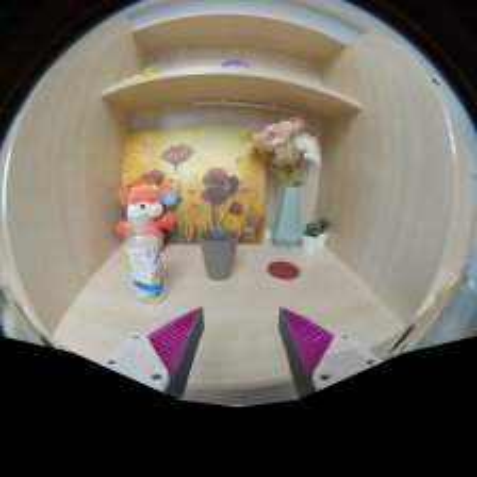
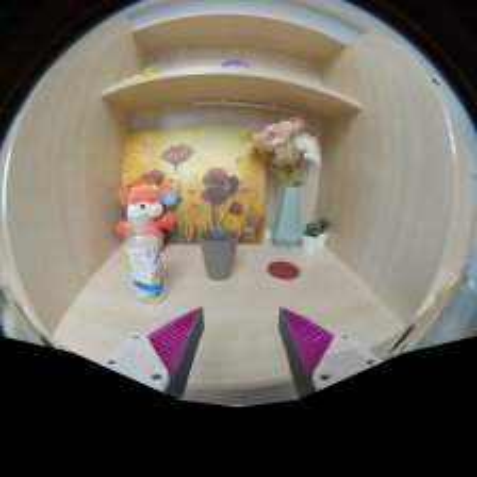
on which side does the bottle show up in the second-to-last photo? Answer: Left.
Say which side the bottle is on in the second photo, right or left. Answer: Left.
